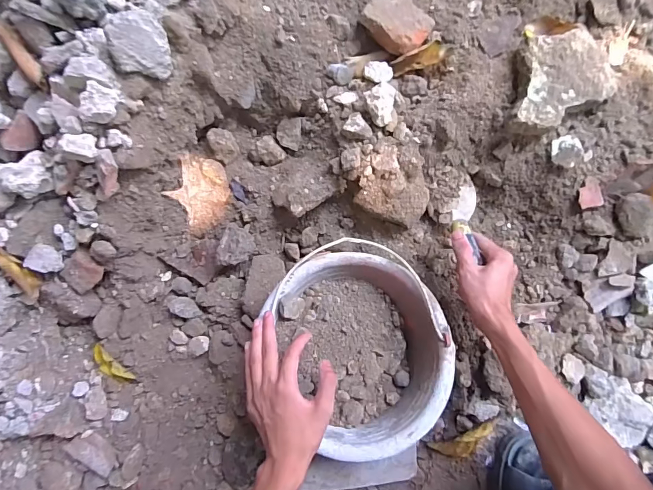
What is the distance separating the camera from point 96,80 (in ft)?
1.533

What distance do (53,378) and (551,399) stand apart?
66.5cm

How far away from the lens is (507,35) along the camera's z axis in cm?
60.4

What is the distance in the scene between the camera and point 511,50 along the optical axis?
1.957 feet

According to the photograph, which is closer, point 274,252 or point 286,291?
point 286,291

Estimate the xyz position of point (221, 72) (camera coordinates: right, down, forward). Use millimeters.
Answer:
(-150, -244, 573)

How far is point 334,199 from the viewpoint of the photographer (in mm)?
644

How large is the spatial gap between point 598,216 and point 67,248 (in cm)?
74.8

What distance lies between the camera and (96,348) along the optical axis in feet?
1.986

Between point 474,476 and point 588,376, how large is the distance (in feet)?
0.737

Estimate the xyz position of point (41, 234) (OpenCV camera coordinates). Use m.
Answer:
(-0.402, -0.015, 0.552)

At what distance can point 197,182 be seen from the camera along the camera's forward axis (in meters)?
0.622

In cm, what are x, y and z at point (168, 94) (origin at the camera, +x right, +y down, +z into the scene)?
(-20.9, -19.8, 53.2)

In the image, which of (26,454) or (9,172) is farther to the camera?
(26,454)

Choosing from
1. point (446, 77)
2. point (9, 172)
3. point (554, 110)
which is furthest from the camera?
point (446, 77)

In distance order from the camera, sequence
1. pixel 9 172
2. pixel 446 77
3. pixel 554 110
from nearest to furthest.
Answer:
pixel 9 172
pixel 554 110
pixel 446 77

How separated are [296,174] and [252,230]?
4.35 inches

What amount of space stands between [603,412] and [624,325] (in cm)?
13.2

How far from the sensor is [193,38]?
52.2cm

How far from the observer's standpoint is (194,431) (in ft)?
2.113

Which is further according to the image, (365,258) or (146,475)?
(146,475)

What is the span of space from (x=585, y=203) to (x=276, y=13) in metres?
0.511

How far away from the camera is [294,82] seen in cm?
59.3
